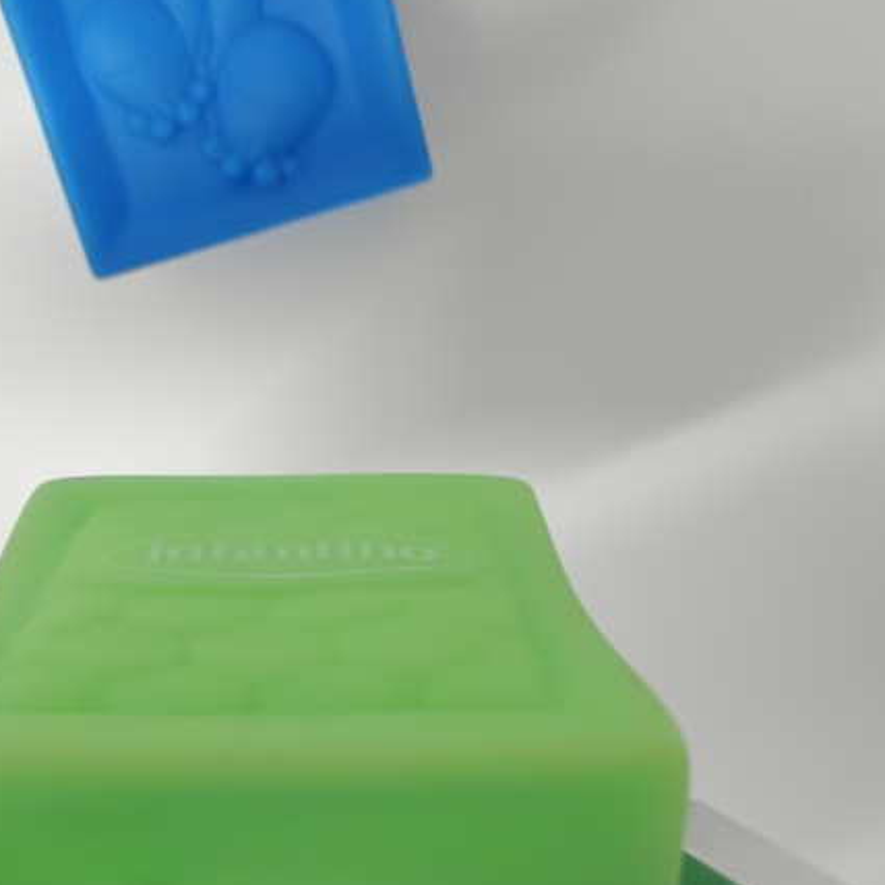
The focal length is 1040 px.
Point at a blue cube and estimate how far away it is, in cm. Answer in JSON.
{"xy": [226, 98], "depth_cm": 15.4}
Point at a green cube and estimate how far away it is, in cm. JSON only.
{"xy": [170, 803], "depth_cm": 7.6}
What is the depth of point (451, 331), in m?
0.214
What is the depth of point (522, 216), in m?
0.207
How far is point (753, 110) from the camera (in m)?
0.201
